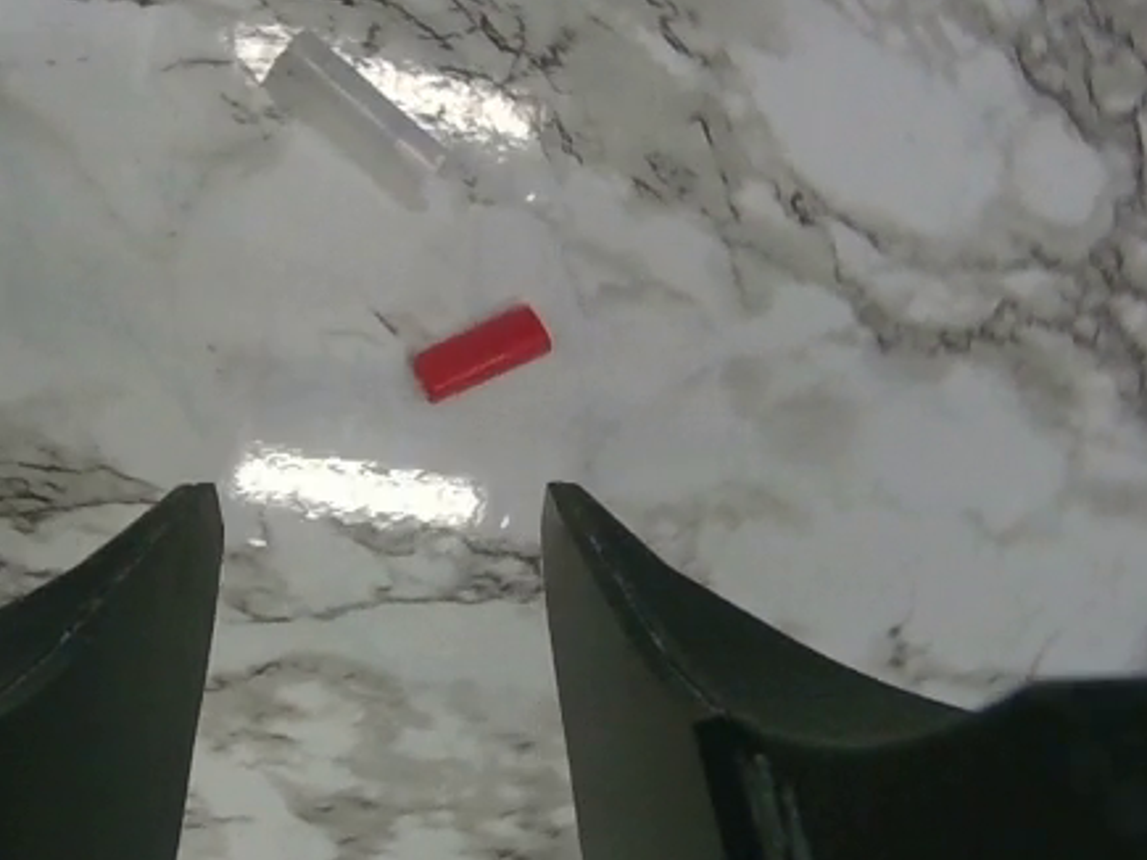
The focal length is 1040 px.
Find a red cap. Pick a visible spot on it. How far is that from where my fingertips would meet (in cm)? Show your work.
Where the fingertips would meet: pixel (378, 506), depth ≈ 14.9 cm
Red cap: pixel (510, 338), depth ≈ 23.8 cm
Forward = object depth − fingertip depth = 23.8 − 14.9 = 8.9 cm
Right of the fingertips ≈ 2.7 cm
Down from the fingertips ≈ -2.7 cm
Total distance = √(forward² + right² + down²) = √(8.9² + 2.7² + (-2.7)²) = 9.7 cm
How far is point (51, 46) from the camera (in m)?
0.21
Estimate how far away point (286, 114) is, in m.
0.22
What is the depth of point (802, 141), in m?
0.25
